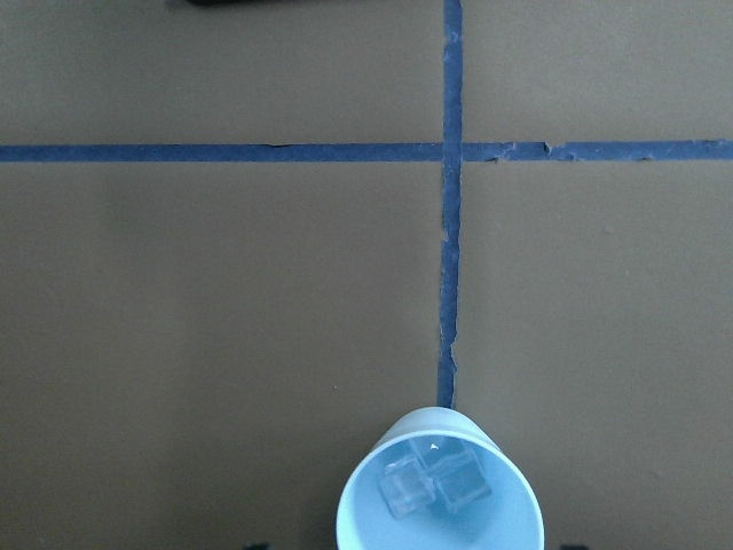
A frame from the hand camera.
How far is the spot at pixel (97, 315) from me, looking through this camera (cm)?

Depth: 30.1 centimetres.

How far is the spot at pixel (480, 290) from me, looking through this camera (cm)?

Depth: 27.8 centimetres.

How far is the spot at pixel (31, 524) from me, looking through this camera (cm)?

Depth: 30.4 centimetres.

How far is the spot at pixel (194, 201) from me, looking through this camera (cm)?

Depth: 29.5 centimetres.

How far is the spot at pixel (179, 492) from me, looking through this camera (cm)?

Depth: 29.5 centimetres.

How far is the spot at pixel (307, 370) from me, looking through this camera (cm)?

Depth: 28.8 centimetres.

